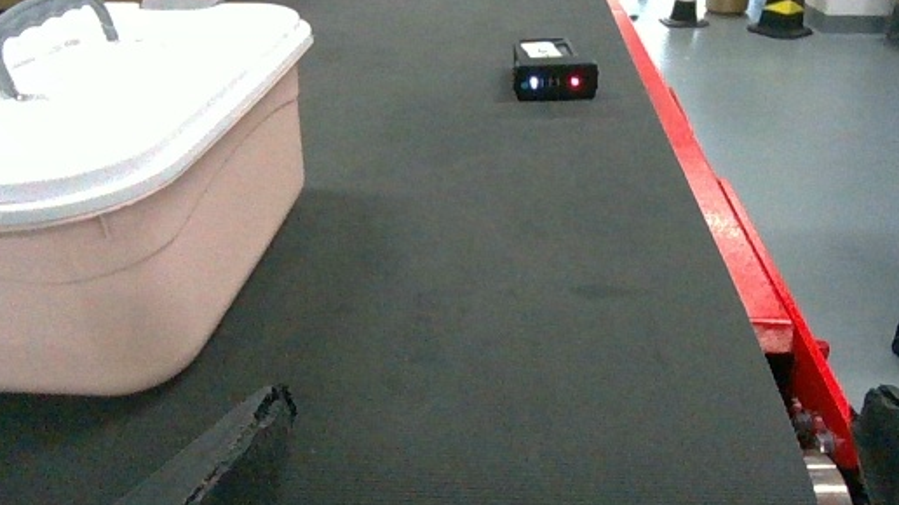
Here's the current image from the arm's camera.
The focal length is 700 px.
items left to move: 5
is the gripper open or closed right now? it's open
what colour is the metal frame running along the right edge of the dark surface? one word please red
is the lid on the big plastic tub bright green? no, the lid on the tub is white.
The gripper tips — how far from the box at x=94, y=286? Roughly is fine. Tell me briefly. 32 cm.
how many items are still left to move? 5 items
